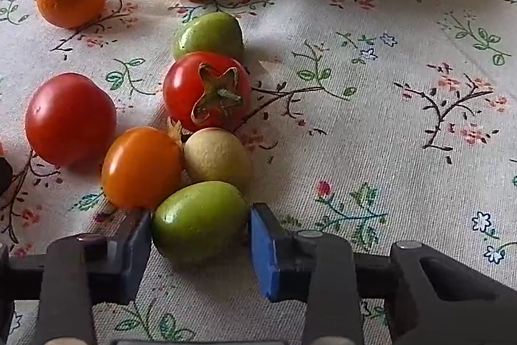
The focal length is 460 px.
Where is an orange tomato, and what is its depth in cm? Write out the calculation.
Pixel: (141, 167)
Edges: (101, 169), (182, 166)
Size in pixels = √((182 − 101)² + (169 − 166)²) = 81 px
Physical size ≈ 3.0 cm
Depth = focal length × physical size ÷ size in pixels = 460 × 3.0 ÷ 81 = 17.0 cm
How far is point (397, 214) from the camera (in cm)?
15.7
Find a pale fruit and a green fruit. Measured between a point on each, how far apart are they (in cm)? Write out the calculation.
Pale fruit: pixel (217, 157), depth ≈ 16.4 cm
Green fruit: pixel (199, 220), depth ≈ 13.0 cm
Offset across the image ≈ 1.6 cm
Depth offset = 16.4 − 13.0 = 3.4 cm
Distance = √(offset across the image² + depth offset²) = √(1.6² + 3.4²) = 3.8 cm
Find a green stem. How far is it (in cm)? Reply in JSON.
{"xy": [229, 96], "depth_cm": 17.2}
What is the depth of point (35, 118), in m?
0.178
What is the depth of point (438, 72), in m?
0.195
